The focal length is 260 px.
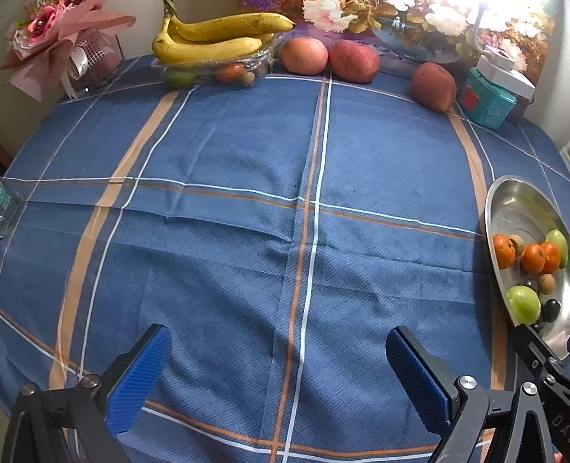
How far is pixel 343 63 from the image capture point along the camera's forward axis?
1.049ft

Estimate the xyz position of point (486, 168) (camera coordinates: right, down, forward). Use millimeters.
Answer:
(270, -90, 263)

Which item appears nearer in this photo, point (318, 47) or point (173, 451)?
point (173, 451)

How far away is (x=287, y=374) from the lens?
168 mm

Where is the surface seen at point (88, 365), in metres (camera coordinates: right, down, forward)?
(-0.177, 0.118, 0.159)

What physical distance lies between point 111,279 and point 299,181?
20.3 centimetres

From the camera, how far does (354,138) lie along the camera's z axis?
0.277 meters

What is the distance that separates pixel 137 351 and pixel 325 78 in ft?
1.326

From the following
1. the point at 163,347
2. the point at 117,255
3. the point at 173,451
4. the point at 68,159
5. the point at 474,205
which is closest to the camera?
the point at 163,347

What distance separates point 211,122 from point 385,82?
0.284m

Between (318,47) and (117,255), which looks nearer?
(117,255)

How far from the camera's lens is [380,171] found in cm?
25.6

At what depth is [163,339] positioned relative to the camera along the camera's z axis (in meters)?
0.095

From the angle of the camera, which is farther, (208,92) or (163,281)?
(208,92)

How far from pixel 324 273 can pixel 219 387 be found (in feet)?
0.400

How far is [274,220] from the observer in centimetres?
22.7

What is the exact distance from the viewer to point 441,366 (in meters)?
0.071

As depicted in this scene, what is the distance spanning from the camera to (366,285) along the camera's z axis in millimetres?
201

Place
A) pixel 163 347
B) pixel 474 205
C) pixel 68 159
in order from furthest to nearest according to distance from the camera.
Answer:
pixel 68 159
pixel 474 205
pixel 163 347

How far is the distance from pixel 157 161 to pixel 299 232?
18.2 cm

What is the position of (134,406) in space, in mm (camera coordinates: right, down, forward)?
(-52, 60, 63)

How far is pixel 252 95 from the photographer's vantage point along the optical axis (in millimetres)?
317

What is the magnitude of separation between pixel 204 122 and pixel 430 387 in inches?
12.96
